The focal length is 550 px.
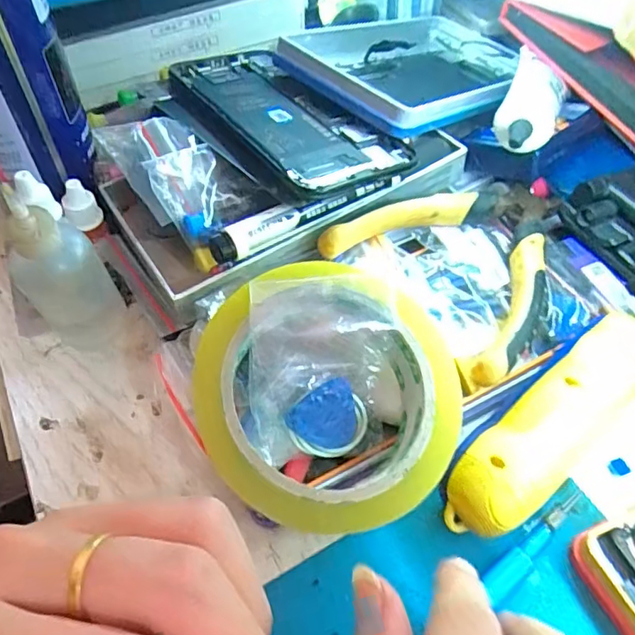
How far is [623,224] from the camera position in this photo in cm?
30.9

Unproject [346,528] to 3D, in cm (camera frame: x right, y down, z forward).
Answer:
(1.0, 7.4, 19.9)

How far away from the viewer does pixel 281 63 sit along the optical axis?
11.88 inches

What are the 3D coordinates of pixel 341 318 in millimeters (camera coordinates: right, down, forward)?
(9, 0, 223)

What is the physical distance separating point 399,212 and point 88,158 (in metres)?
0.171

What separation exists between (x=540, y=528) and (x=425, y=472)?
0.208 feet

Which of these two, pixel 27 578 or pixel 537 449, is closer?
pixel 27 578

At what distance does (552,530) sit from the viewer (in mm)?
231

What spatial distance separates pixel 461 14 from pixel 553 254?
237mm

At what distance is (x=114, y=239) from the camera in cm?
29.6

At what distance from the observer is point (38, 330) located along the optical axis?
28.0cm

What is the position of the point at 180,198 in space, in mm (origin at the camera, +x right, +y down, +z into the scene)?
(-65, -56, 257)

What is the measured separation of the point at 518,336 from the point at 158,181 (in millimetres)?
175

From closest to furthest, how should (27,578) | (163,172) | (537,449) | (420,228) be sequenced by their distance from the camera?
(27,578)
(537,449)
(163,172)
(420,228)

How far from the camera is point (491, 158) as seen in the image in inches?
12.77

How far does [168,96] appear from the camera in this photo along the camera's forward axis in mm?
301

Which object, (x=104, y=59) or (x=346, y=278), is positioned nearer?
(x=346, y=278)

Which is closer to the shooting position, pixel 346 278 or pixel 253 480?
pixel 253 480

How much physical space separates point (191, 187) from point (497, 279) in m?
0.159

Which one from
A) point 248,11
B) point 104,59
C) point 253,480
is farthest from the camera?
point 248,11

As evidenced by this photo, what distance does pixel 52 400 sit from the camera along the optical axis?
0.867ft

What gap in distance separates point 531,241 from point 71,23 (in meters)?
0.303

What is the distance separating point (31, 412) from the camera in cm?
25.9
